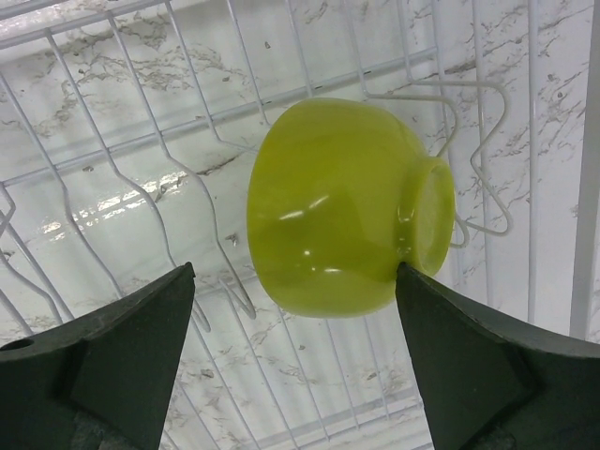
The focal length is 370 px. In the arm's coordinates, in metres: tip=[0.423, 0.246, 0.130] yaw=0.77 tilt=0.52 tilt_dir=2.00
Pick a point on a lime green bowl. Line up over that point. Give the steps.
Lime green bowl: pixel (351, 201)
Spot straight below the gripper: (293, 277)
Gap right in the image ~ 0.021 m
Gap up in the image ~ 0.033 m
Image right, in the arm's axes = (cos(yaw), sin(yaw)) = (cos(0.77), sin(0.77)) = (0.718, 0.696)
Image up, in the arm's axes = (-sin(yaw), cos(yaw)) = (-0.696, 0.718)
Move = gap right * image right + gap up * image up = 0.021 * (0.718, 0.696) + 0.033 * (-0.696, 0.718) = (-0.008, 0.038) m
Goal = tip + move = (0.423, 0.246) + (-0.008, 0.038) = (0.415, 0.284) m
Distance to move = sqrt((-0.008)**2 + 0.038**2) = 0.039 m
Lined up before moving (within 0.02 m)? 0.039 >= 0.02, so no
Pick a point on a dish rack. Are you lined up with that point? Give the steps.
Dish rack: pixel (142, 103)
Spot straight below the gripper: (293, 277)
Gap right in the image ~ -0.070 m
Gap up in the image ~ 0.063 m
Image right, in the arm's axes = (cos(yaw), sin(yaw)) = (cos(0.77), sin(0.77)) = (0.718, 0.696)
Image up, in the arm's axes = (-sin(yaw), cos(yaw)) = (-0.696, 0.718)
Move = gap right * image right + gap up * image up = -0.070 * (0.718, 0.696) + 0.063 * (-0.696, 0.718) = (-0.094, -0.003) m
Goal = tip + move = (0.423, 0.246) + (-0.094, -0.003) = (0.329, 0.243) m
Distance to move = sqrt((-0.094)**2 + (-0.003)**2) = 0.094 m
Lined up (within 0.02 m)? 0.094 >= 0.02, so no
